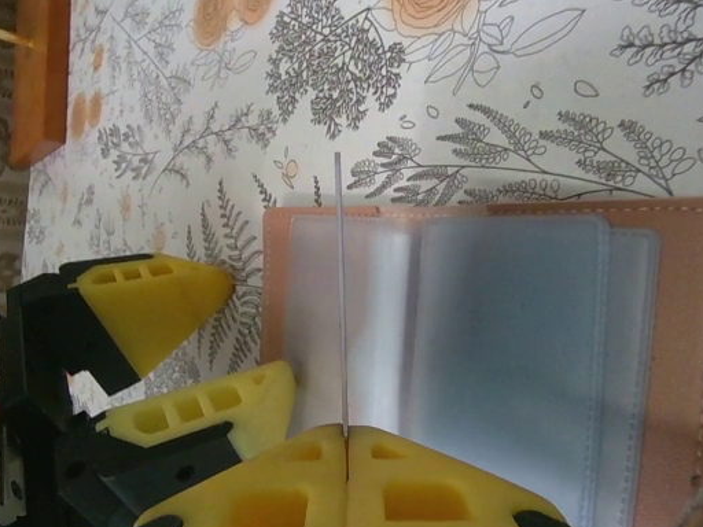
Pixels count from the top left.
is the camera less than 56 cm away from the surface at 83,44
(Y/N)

Y

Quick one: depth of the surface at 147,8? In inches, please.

The camera is 13.1 in from the surface at 147,8.

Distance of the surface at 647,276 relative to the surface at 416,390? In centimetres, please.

Around 7.2 cm.

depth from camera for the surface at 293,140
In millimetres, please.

That's 219 mm.

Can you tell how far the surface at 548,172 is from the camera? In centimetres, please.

Close to 14.0 cm.

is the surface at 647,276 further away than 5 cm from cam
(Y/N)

Y

